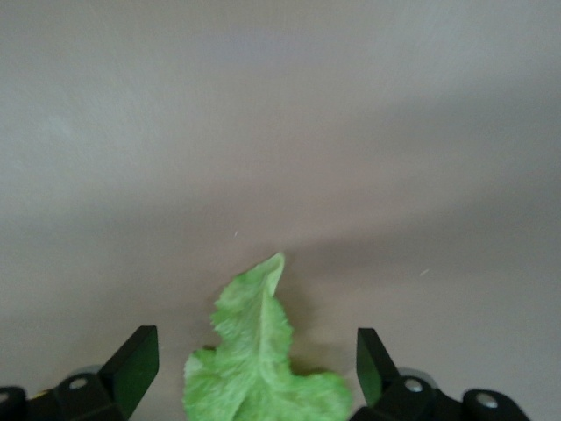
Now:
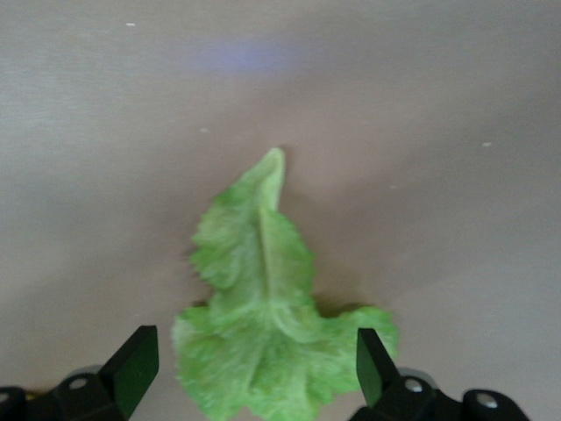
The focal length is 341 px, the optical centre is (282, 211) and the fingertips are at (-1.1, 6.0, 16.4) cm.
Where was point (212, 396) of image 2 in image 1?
[205, 419]
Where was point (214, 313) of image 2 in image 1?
[218, 357]
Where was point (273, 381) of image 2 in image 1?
[251, 418]
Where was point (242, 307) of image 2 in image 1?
[238, 356]
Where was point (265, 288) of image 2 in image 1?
[257, 345]
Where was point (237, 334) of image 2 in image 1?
[231, 375]
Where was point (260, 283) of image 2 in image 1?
[254, 341]
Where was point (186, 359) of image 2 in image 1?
[191, 387]
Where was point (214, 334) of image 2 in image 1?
[215, 372]
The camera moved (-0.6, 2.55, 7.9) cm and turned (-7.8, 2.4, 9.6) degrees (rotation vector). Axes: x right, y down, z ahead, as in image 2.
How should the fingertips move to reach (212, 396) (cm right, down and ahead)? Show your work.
Same point in image 1: (205, 419)
Lens distortion: small, but the shift is too small to rely on once the turn is undone
Estimated depth ≈ 18.0 cm
Right of the camera = (x - centre x) · depth / focal length = (212 - 282) · 18.0 / 341 = -3.7 cm
Down from the camera = (y - centre y) · depth / focal length = (396 - 211) · 18.0 / 341 = 9.8 cm
Offset = (right, down, depth) - fingertips = (-3.7, 9.8, 18.0) - (-1.1, 6.0, 16.4) = (-2.6, 3.8, 1.6) cm
If I closed now, would that point be between the fingertips? no
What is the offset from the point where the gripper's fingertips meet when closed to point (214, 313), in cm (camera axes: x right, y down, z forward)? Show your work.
Same point in image 1: (218, 357)
Lens distortion: small
Corrected for the turn = (218, 357) rotated by (7.8, -2.4, -9.6) degrees = (227, 315)
Disparity in x = 227 - 214 = 13 px
Pixels from centre = 227 - 282 = -55 px
Depth = (focal length · move right - pixels from centre · move ahead) / disparity = (341 · (-0.6) - (-55) · 7.9) / 13 = (-204.6 - (-434.5)) / 13 = 229.9 / 13 = 17.7 cm
Right of the camera = (x - centre x) · depth / focal length = (214 - 282) · 17.7 / 341 = -3.5 cm
Down from the camera = (y - centre y) · depth / focal length = (313 - 211) · 17.7 / 341 = 5.3 cm
Offset = (right, down, depth) - fingertips = (-3.5, 5.3, 17.7) - (-1.1, 6.0, 16.4) = (-2.4, -0.7, 1.3) cm
If I closed now, would that point be between the fingertips? maybe
